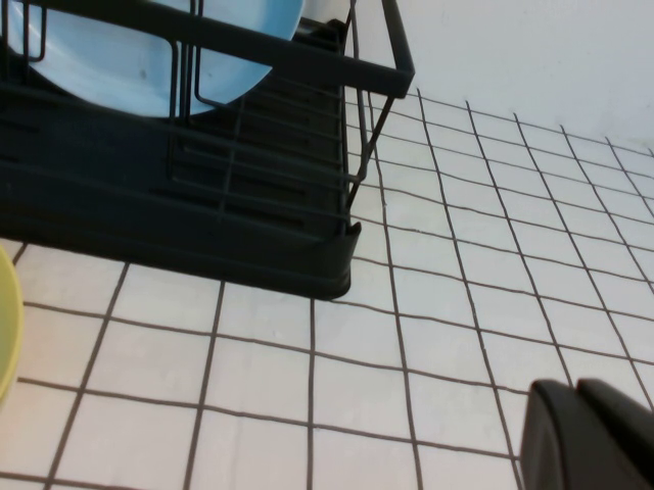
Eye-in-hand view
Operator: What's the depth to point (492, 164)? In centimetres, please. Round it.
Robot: Estimated at 41 centimetres.
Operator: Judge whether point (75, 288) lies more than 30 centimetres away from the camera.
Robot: no
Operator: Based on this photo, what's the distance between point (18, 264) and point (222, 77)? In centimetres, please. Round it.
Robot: I'd say 14 centimetres.
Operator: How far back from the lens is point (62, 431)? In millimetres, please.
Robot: Approximately 203 millimetres.
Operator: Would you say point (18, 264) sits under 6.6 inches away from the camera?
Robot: no
